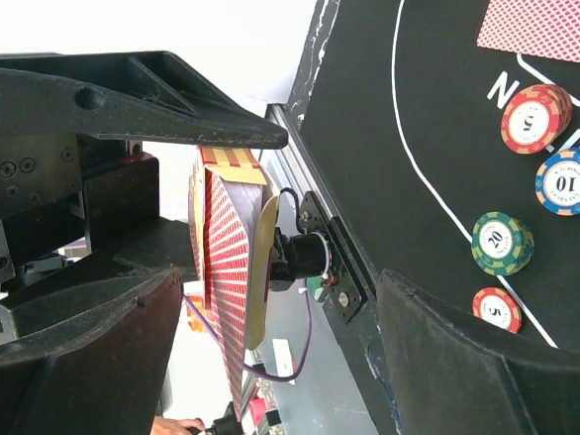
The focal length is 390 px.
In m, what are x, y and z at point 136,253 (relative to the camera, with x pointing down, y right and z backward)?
(0.018, -0.079, -0.197)

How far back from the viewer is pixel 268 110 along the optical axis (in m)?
0.73

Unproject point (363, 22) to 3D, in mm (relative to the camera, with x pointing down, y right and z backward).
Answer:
(-221, 84, -444)

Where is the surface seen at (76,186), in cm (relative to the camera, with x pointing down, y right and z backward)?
(-1.4, -9.8, -17.5)

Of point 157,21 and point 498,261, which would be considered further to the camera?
point 157,21

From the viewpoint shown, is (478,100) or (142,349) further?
(478,100)

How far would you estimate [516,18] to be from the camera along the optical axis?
277 millimetres

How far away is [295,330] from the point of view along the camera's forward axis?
0.70 metres

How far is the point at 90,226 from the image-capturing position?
0.19 meters

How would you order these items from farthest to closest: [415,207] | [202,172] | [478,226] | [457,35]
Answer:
[415,207]
[457,35]
[478,226]
[202,172]

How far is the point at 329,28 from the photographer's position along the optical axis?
515 mm

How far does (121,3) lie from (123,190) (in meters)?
0.44

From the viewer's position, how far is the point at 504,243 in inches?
10.90

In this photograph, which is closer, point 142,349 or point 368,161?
point 142,349

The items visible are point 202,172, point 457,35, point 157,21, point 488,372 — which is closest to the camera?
point 488,372

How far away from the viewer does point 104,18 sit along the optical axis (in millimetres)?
521

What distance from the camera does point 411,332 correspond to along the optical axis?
4.13 inches

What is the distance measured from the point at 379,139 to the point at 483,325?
0.37 m

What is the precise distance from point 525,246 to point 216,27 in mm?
510

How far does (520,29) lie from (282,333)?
63.9 cm

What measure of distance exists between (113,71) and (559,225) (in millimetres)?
285

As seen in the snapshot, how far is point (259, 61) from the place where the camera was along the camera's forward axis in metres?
0.64

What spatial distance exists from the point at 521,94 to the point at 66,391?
0.30 metres
